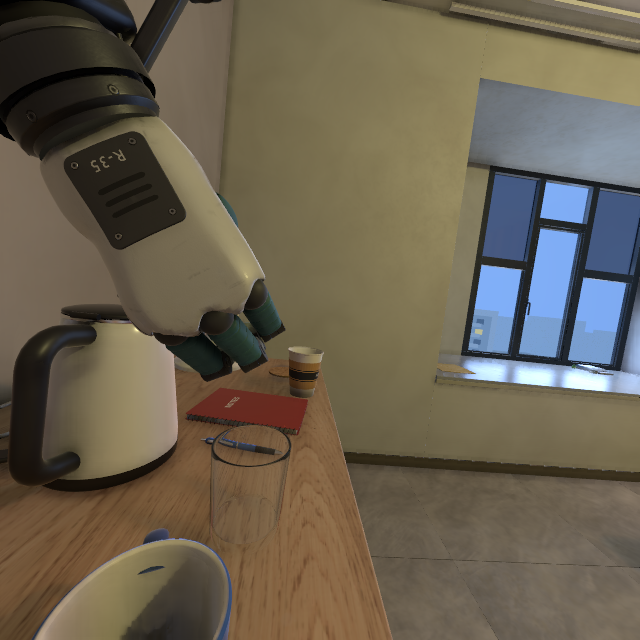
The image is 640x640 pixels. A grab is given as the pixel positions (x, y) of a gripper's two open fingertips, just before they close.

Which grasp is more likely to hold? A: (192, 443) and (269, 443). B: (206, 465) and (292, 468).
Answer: B

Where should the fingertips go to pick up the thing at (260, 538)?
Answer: [[203, 471], [292, 470]]

